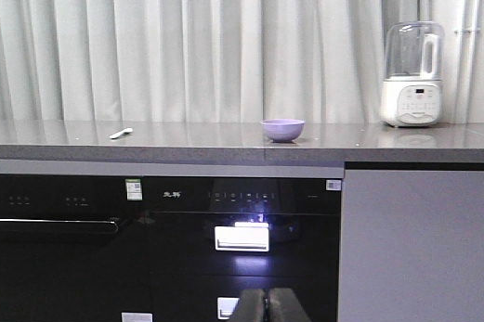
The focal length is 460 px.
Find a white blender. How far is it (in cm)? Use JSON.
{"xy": [412, 88], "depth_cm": 161.9}
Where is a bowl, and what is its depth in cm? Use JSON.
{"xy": [281, 130], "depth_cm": 133.0}
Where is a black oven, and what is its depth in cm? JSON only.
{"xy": [226, 236], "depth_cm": 139.3}
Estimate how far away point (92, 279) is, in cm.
146.7
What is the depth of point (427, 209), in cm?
131.6
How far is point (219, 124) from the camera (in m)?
1.808
